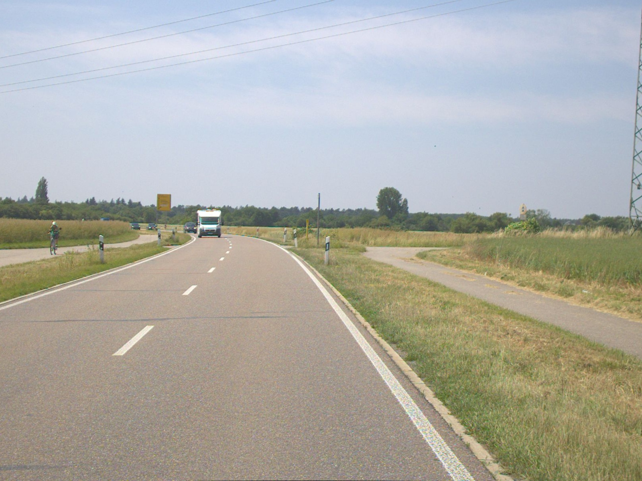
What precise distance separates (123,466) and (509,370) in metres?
5.56

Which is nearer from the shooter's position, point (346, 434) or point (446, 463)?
point (446, 463)

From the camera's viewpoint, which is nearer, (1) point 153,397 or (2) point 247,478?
(2) point 247,478

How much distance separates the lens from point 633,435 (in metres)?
9.08

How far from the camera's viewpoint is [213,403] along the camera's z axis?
1124 cm

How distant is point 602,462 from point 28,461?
3.52 metres

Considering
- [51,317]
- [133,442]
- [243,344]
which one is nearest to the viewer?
[133,442]

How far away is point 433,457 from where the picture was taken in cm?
880

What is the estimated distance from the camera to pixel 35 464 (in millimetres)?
8402

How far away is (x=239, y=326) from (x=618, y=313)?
1032 cm

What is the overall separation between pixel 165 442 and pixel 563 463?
107 inches

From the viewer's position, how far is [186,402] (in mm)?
11332

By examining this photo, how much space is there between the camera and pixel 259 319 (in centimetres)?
2002

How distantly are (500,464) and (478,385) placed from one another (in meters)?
3.15

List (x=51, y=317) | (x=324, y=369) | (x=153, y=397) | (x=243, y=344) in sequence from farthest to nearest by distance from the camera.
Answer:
(x=51, y=317)
(x=243, y=344)
(x=324, y=369)
(x=153, y=397)

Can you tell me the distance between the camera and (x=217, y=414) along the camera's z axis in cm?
1067

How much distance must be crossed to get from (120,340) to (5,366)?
2.99 meters

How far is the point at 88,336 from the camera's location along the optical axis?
17.3 meters

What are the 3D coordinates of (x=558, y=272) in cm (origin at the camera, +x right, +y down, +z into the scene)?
(717, 97, 4158)

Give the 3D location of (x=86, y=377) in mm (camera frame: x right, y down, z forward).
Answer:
(-2219, 1286, 12964)

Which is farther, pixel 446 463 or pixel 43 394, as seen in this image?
pixel 43 394

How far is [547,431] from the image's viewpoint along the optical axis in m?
9.21

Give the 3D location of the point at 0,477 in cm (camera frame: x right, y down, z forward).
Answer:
(-187, 137, 797)
